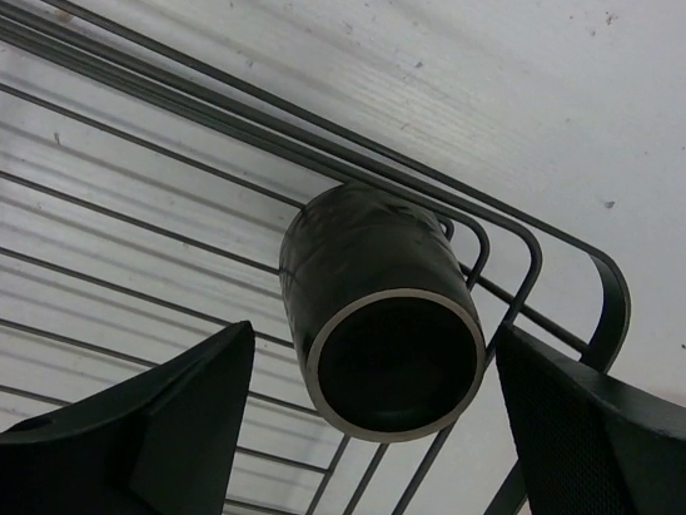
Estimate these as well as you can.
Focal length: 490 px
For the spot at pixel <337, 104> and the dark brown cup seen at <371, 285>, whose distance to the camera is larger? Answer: spot at pixel <337, 104>
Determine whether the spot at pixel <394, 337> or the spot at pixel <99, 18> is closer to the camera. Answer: spot at pixel <394, 337>
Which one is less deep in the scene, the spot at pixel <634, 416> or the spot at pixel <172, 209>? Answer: spot at pixel <634, 416>
